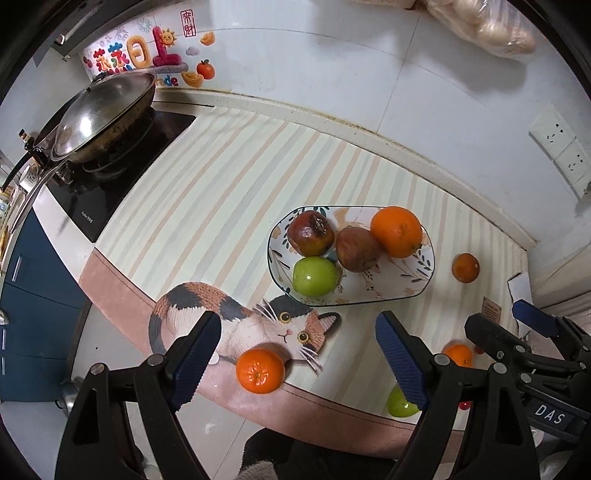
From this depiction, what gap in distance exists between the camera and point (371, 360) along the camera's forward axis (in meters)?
0.296

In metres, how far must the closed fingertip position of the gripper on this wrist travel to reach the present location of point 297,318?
0.195

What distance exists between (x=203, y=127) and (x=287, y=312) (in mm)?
459

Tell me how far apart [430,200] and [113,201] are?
0.682 m

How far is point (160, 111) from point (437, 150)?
0.725 metres

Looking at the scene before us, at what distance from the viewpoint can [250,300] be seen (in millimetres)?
321

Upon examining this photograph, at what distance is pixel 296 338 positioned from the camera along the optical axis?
30.4 centimetres

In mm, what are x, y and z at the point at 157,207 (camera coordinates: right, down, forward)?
(-267, -82, 369)

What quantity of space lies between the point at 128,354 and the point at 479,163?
161.8cm

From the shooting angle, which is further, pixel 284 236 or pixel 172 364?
pixel 284 236

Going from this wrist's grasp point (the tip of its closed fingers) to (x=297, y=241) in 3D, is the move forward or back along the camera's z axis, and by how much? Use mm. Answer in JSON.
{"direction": "forward", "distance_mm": 165}

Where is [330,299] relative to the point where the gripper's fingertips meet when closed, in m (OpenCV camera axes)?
(0.046, 0.033, 0.175)

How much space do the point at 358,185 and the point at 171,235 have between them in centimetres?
35.4

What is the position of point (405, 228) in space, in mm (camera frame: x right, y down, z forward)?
(150, -31, 288)

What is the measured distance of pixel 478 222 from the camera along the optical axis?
400 mm

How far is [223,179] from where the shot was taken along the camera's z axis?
39.7 cm

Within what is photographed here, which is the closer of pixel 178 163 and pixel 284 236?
pixel 284 236

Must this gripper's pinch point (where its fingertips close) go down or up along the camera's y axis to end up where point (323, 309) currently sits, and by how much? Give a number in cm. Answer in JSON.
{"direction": "down", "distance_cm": 5.2}

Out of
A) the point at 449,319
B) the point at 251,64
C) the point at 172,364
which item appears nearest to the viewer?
the point at 172,364

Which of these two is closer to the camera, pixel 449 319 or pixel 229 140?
pixel 449 319

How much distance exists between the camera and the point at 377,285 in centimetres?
32.9

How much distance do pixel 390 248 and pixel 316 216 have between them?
117 millimetres

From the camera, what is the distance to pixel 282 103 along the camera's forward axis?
43.4cm

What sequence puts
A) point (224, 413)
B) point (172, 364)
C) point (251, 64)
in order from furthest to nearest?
point (224, 413)
point (251, 64)
point (172, 364)

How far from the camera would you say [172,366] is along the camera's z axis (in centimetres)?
6.7

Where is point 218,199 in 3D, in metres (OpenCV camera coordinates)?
(-0.140, -0.092, 0.381)

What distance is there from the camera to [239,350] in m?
0.293
